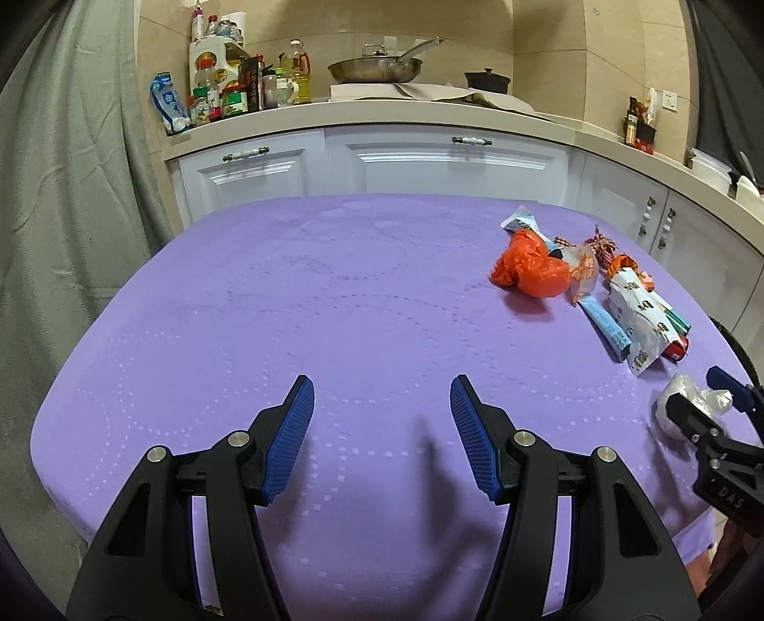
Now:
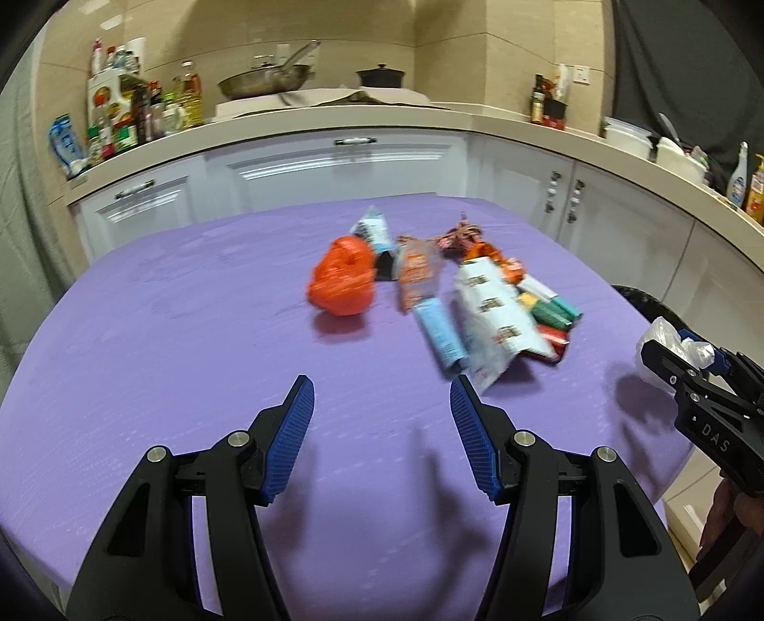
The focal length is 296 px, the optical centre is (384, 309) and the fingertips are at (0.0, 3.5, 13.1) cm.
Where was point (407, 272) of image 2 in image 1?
[583, 270]
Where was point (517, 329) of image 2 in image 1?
[666, 326]
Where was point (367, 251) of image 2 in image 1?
[544, 246]
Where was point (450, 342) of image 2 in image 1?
[619, 331]
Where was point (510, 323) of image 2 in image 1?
[661, 321]
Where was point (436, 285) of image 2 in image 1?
[593, 285]
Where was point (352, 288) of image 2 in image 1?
[558, 275]
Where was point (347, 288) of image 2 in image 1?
[555, 274]
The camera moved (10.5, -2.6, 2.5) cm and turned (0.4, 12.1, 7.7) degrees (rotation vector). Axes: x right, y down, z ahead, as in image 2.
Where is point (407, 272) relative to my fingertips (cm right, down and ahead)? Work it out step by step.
Match in image 1: (583, 270)
Lens distortion: too large to triangulate
Depth by eye ~ 22.8 cm
Right of the camera = (x - centre x) * depth / focal length = (407 - 384) * 22.8 / 296 = 1.8 cm
Down from the camera = (y - centre y) * depth / focal length = (272 - 309) * 22.8 / 296 = -2.9 cm
From the fingertips = (right, down, depth) - fingertips = (1.8, -2.9, 22.8) - (0.0, 3.5, 13.1) = (1.8, -6.4, 9.7) cm
If I closed now, would that point be between the fingertips? no
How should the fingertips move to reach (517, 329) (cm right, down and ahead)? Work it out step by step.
Match in image 1: (666, 326)
Lens distortion: too large to triangulate
Depth by eye ~ 17.1 cm
Right of the camera ~ 8.3 cm
Down from the camera ~ 1.3 cm
From the fingertips = (right, down, depth) - fingertips = (8.3, 1.3, 17.1) - (0.0, 3.5, 13.1) = (8.3, -2.2, 4.0) cm
If I closed now, would that point be between the fingertips? no
